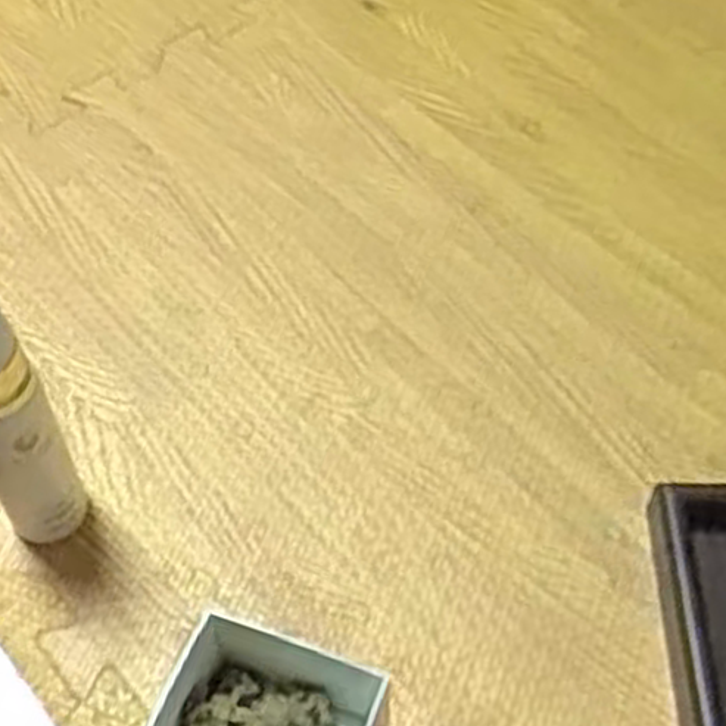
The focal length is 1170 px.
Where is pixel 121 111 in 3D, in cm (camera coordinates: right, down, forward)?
(-16.3, -17.0, 77.6)

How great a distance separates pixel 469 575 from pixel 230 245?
0.833 ft

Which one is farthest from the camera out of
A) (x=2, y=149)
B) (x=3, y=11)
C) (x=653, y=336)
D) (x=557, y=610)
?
(x=3, y=11)

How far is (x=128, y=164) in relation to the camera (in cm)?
74.6

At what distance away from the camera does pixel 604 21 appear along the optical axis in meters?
0.82

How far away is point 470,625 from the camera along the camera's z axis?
565 millimetres

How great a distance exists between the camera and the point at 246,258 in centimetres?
70.0

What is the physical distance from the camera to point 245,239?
2.320ft

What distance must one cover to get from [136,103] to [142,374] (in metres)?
0.22

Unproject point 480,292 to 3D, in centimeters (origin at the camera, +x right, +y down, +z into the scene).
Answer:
(6.8, -4.1, 68.7)

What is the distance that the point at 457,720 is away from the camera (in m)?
0.54

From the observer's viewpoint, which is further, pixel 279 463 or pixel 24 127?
pixel 24 127

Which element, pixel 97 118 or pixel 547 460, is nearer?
pixel 547 460

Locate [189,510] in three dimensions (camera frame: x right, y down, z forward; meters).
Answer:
(-0.091, 0.076, 0.603)

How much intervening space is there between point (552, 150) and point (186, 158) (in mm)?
234

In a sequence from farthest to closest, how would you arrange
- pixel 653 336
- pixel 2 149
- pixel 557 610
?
pixel 2 149 > pixel 653 336 > pixel 557 610

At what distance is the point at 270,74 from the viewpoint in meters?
0.80

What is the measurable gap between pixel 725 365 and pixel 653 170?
0.495ft

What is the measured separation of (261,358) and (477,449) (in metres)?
0.13

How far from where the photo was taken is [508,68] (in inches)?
31.29

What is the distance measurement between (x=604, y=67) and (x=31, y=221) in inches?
15.37

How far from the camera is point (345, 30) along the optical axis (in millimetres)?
824

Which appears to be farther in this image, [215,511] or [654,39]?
[654,39]
